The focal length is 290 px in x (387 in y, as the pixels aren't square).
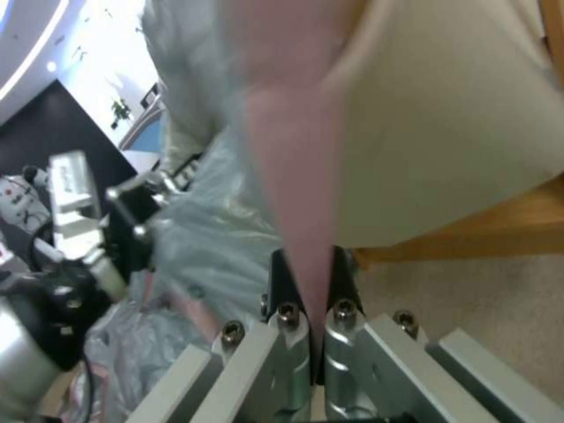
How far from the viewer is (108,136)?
4.694m

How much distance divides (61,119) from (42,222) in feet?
9.600

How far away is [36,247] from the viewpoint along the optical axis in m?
2.085

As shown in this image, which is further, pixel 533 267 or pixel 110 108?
pixel 110 108

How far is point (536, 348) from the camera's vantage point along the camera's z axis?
1.299 ft

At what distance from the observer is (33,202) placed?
6.787 feet

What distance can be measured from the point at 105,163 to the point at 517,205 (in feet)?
17.554

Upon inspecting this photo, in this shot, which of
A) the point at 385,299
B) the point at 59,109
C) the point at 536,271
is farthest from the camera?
the point at 59,109

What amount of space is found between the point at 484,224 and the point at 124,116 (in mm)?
5365

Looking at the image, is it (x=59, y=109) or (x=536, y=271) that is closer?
(x=536, y=271)

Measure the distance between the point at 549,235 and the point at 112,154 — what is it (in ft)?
17.805

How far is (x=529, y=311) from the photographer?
42.3 centimetres

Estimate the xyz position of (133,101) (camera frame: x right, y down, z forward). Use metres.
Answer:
(-2.511, -1.418, 4.774)

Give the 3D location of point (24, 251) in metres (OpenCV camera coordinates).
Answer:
(-1.898, 0.205, 2.087)

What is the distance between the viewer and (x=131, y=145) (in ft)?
15.702

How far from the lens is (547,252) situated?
1.451 ft

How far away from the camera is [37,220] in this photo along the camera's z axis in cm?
207.8

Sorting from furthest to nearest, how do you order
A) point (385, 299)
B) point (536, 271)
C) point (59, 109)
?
point (59, 109), point (385, 299), point (536, 271)

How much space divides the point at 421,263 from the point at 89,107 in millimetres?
5340

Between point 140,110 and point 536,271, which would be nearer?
point 536,271

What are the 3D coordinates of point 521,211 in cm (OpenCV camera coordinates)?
(37.7, -0.3, 44.6)

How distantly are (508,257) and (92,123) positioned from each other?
5.452 m

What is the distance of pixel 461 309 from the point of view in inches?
19.28
